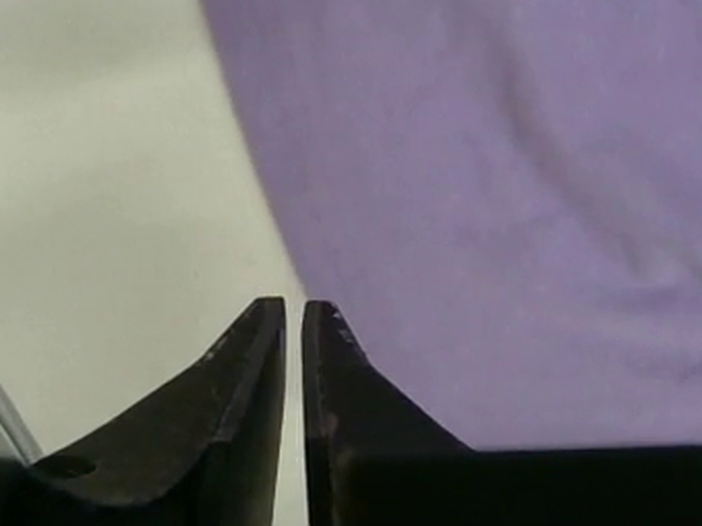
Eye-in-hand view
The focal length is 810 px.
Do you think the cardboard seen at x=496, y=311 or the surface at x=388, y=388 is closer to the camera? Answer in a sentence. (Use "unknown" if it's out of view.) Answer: unknown
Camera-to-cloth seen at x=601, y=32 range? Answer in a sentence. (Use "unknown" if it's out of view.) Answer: That's 8.2 in.
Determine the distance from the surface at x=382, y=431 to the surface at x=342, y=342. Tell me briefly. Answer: Approximately 1.2 in.
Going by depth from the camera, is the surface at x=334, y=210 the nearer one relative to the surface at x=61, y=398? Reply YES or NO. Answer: YES
